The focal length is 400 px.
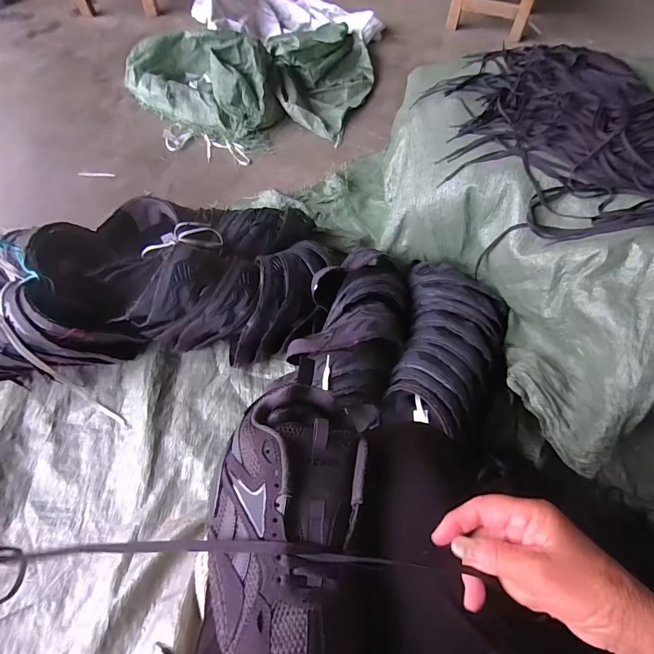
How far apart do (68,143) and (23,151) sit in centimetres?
12.9

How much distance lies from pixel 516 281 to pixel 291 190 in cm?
64.9

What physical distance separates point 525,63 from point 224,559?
3.124ft

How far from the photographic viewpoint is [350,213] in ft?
3.41

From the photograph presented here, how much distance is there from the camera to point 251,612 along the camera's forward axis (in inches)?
11.08

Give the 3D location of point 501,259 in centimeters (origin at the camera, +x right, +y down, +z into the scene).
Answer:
(31.6, -12.1, 71.7)

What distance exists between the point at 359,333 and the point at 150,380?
44.1cm

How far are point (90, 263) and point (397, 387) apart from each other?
68.5 cm

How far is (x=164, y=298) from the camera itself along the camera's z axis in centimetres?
68.4

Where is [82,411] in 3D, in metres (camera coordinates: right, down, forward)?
(-0.491, 0.169, 0.794)

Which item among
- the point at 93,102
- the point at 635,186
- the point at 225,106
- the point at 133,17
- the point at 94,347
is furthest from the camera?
the point at 133,17

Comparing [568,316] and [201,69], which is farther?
[201,69]

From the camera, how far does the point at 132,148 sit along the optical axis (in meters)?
1.21

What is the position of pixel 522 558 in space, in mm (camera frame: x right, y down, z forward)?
(131, 155, 265)

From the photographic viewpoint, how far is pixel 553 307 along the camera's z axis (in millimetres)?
657

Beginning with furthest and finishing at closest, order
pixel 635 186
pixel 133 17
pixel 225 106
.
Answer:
pixel 133 17 > pixel 225 106 > pixel 635 186

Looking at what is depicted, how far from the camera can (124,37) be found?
1652 millimetres

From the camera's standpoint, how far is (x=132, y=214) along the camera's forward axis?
0.86 m

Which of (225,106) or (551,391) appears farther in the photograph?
(225,106)

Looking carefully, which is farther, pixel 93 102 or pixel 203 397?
pixel 93 102

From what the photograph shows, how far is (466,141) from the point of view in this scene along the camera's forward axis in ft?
2.46

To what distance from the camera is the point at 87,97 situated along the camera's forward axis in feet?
4.37

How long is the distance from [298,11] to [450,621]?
2029 millimetres
